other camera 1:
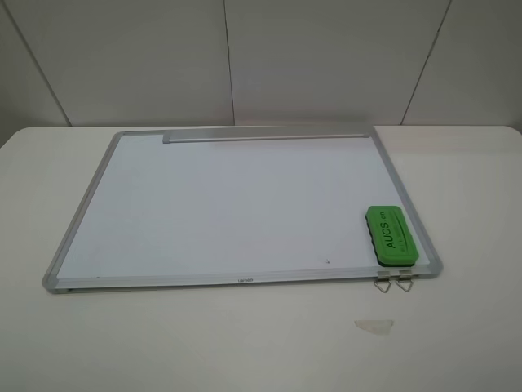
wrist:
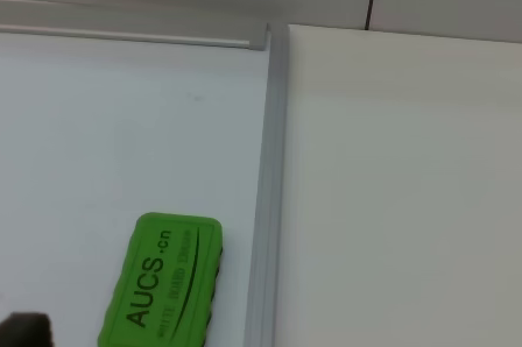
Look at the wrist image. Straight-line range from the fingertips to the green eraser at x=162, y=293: 31.6 centimetres.
